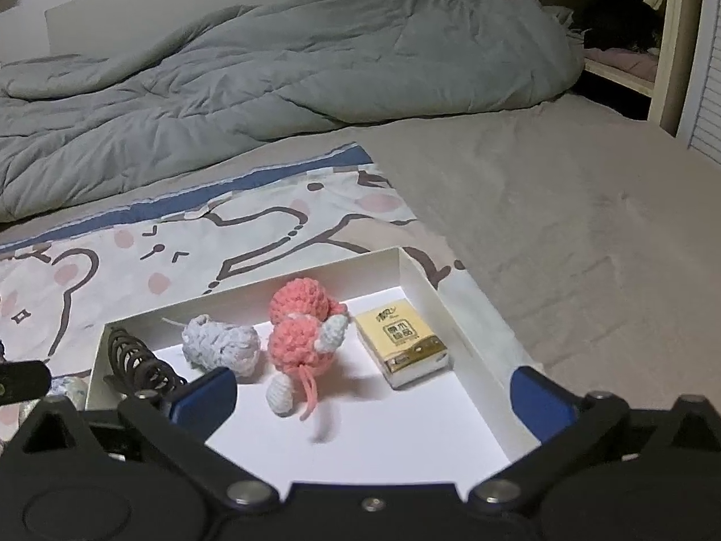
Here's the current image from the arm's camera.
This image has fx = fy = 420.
the packet_width:
56mm
the packet distance from viewpoint:
353mm
